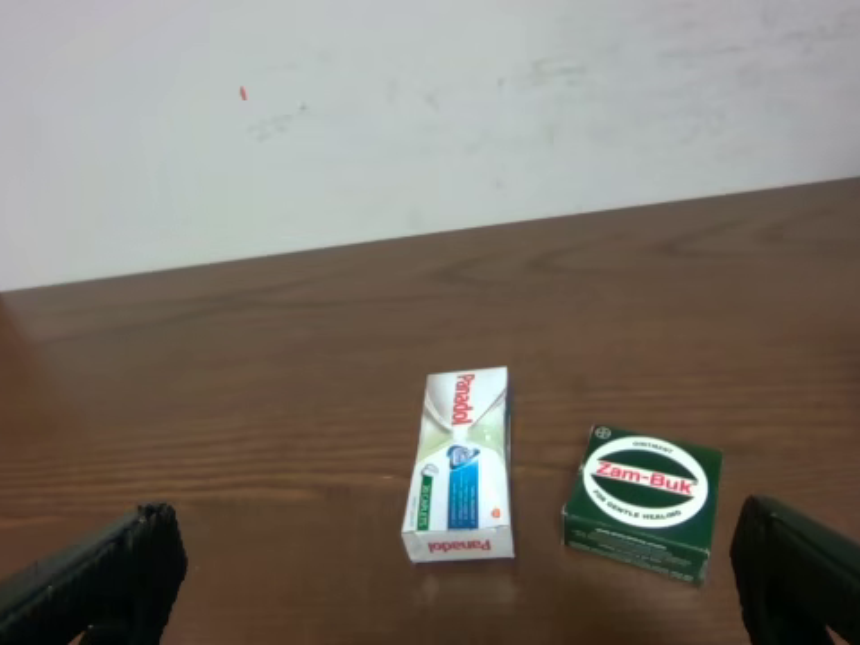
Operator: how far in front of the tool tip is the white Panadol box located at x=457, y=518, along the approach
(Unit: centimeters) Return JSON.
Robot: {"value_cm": 13.1}
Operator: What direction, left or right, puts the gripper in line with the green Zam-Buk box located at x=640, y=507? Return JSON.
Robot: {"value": "right"}
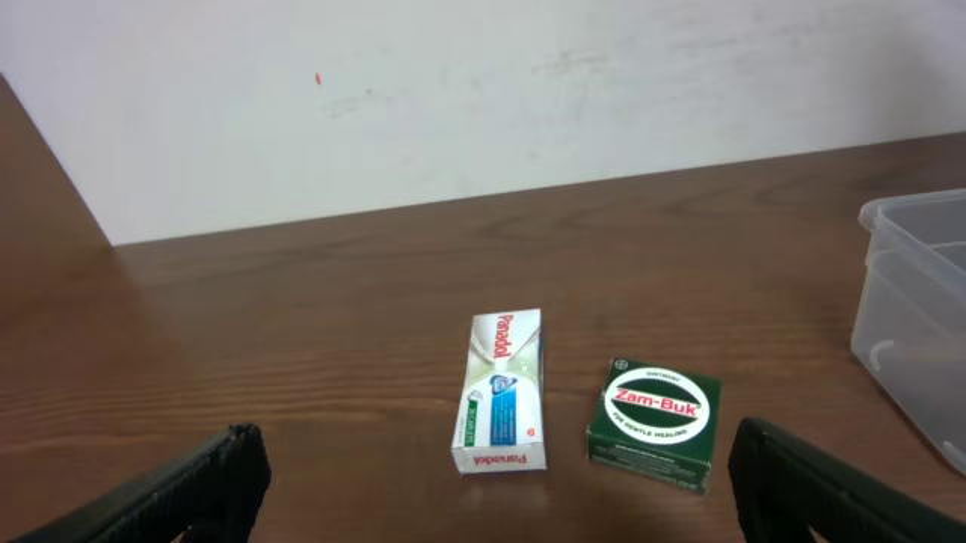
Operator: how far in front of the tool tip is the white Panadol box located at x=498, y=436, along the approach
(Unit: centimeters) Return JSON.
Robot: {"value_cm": 13.1}
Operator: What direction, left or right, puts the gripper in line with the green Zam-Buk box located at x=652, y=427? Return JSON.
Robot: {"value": "right"}
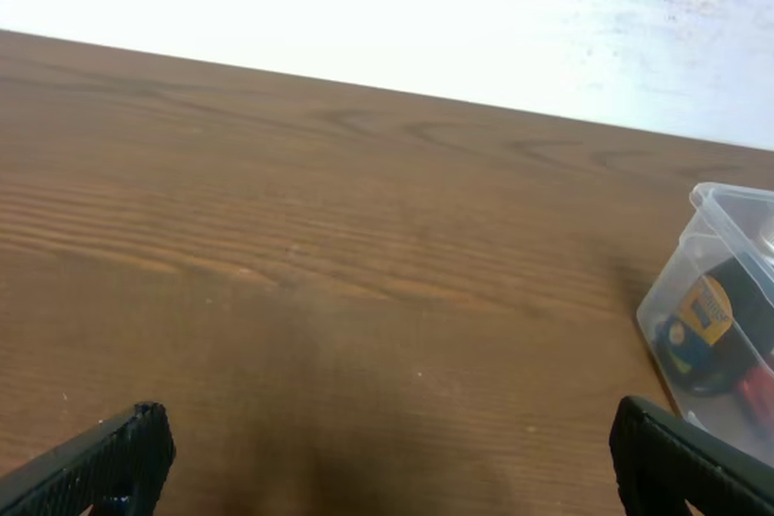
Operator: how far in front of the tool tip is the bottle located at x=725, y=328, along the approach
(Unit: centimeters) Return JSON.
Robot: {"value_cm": 12.5}
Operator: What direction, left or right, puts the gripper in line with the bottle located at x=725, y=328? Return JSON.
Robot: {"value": "right"}
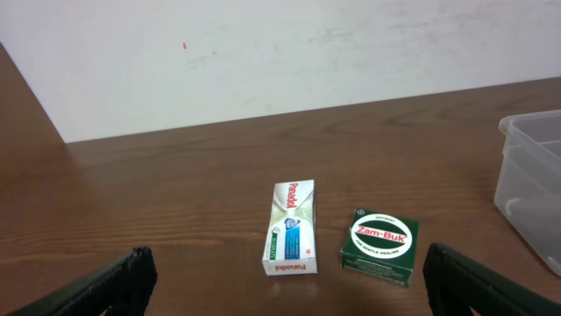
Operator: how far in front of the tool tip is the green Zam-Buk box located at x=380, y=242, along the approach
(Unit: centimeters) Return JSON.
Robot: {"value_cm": 13.3}
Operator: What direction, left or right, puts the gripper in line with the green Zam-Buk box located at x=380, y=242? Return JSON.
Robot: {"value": "right"}
